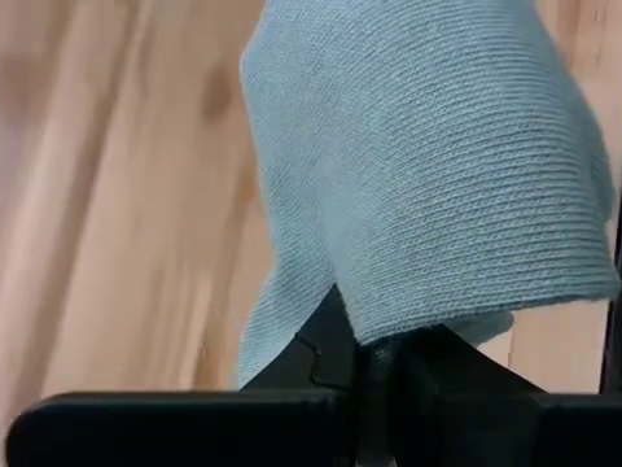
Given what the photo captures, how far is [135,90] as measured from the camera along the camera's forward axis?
27.6 cm

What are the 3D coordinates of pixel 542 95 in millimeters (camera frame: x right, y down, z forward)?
(43, -26, 77)

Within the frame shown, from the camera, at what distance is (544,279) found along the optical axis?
67mm

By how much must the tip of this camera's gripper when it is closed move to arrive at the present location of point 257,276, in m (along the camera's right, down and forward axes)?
(-0.046, 0.006, 0.145)

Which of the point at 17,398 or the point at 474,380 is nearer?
the point at 474,380

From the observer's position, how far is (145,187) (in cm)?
26.7

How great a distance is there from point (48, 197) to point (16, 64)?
0.096m

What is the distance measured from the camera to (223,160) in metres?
0.265

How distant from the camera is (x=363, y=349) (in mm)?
78

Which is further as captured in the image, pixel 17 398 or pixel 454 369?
pixel 17 398

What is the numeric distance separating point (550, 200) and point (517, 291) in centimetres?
1.7

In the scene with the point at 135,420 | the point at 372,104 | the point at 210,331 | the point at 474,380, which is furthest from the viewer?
the point at 210,331

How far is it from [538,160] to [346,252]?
4.0 centimetres

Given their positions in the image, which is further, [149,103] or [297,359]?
[149,103]

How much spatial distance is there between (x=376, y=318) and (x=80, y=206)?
25.0 cm

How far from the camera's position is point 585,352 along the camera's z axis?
233mm

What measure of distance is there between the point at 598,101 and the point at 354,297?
25.4 cm

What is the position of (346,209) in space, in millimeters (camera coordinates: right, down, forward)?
(8, -5, 90)

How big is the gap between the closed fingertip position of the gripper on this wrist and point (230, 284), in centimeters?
15.9

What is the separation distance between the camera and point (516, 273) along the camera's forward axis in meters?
0.068

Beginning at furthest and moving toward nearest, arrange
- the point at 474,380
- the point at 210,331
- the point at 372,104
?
the point at 210,331 > the point at 372,104 > the point at 474,380

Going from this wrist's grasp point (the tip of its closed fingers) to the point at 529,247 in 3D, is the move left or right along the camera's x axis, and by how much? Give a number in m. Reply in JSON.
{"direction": "right", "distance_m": 0.023}

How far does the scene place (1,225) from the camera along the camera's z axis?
0.891 ft

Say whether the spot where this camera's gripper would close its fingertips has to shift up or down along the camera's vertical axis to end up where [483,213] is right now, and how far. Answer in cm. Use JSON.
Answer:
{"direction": "up", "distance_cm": 2.4}

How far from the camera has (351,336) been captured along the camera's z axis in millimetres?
75

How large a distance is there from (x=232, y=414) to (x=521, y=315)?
0.799 ft

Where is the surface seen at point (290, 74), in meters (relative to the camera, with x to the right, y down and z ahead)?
(-0.005, -0.040, 0.107)
